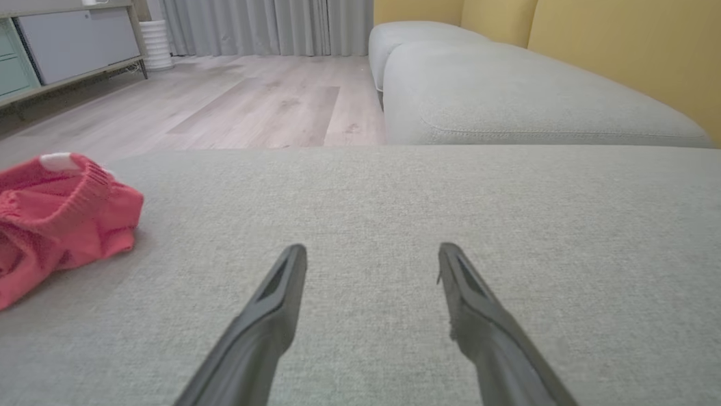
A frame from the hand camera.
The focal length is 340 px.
The z-distance from the camera to the spot at (282,236) is 23.7 cm.
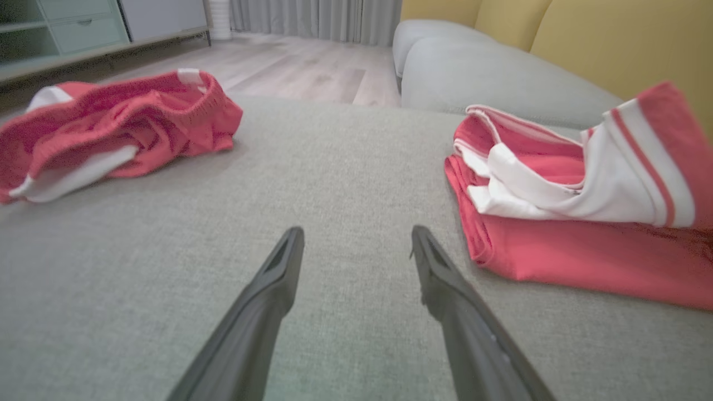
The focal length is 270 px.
The z-distance from the camera to the crumpled garment seen at (111,128) is 19.7 cm.
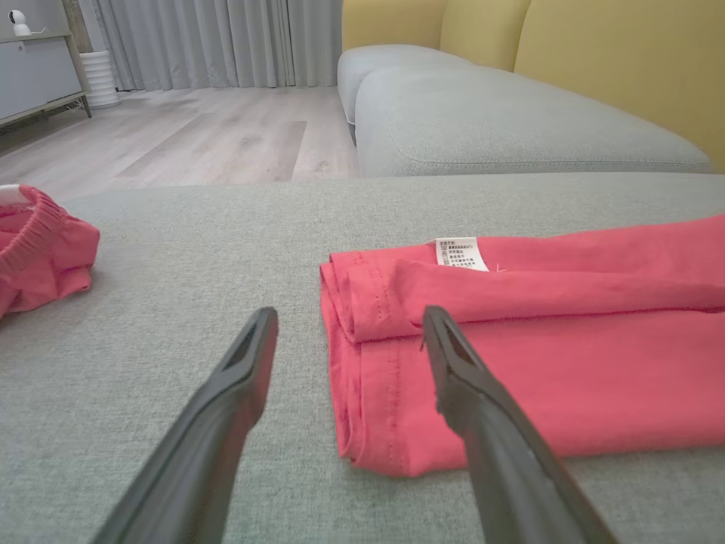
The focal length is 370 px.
The z-distance from the camera to the folded hem seen at (363,363) is 16.6 cm.
